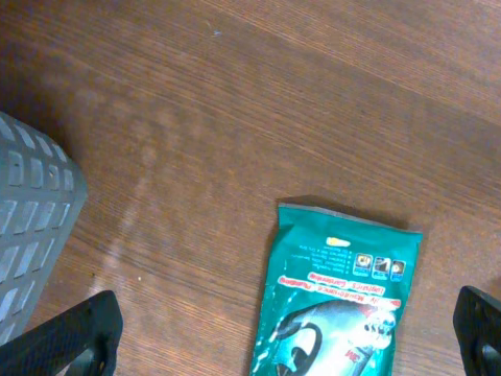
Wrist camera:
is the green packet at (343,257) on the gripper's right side yes
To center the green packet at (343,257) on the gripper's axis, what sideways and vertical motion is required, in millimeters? right by 50 mm / down by 123 mm
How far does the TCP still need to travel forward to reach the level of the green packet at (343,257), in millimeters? around 183 mm
